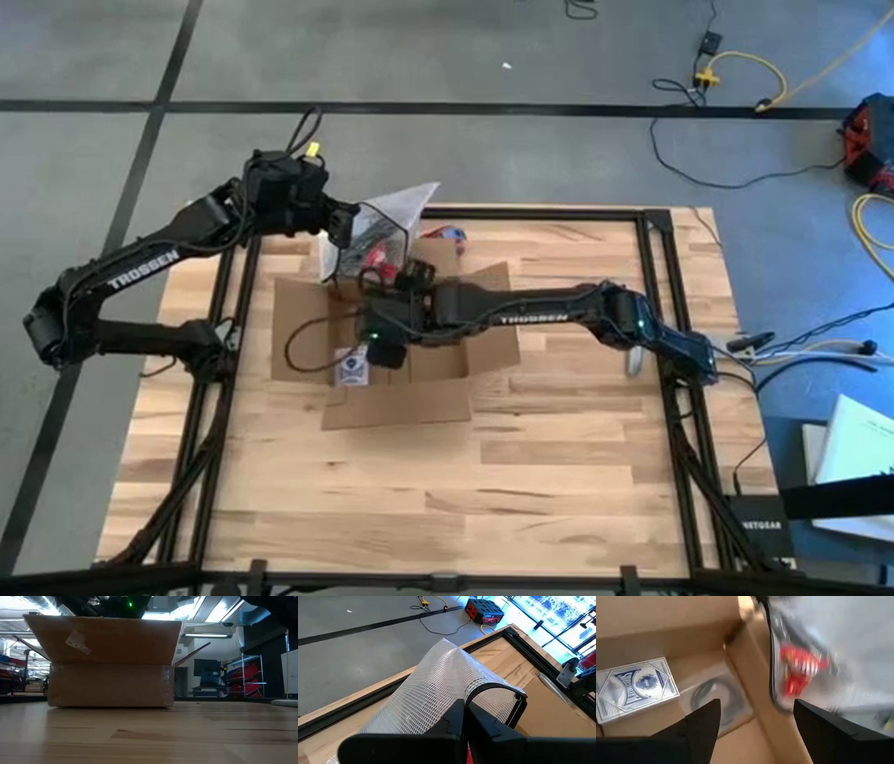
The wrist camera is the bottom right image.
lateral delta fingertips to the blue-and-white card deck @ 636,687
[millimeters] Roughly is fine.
left by 152 mm
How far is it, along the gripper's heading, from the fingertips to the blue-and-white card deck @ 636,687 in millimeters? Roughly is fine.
83 mm
